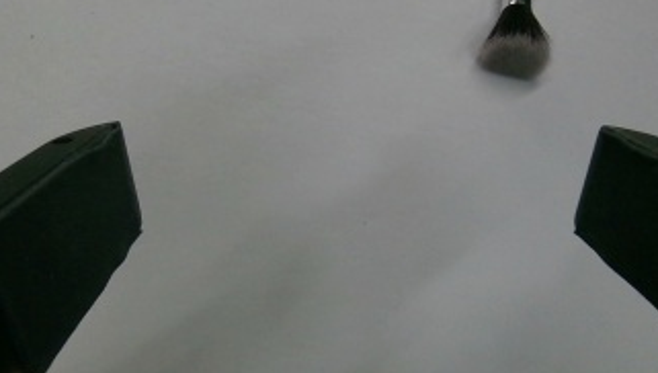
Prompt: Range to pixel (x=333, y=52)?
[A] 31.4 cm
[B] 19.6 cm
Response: [B]

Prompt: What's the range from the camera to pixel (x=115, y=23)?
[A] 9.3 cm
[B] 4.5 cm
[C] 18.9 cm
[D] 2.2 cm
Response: [C]

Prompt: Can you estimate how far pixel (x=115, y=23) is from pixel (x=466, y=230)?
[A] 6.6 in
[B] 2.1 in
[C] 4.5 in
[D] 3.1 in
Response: [A]

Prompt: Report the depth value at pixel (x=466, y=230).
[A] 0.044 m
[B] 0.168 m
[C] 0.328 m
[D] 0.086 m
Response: [B]

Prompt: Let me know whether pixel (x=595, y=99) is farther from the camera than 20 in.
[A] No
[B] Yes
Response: [A]

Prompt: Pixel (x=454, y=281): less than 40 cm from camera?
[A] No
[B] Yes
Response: [B]

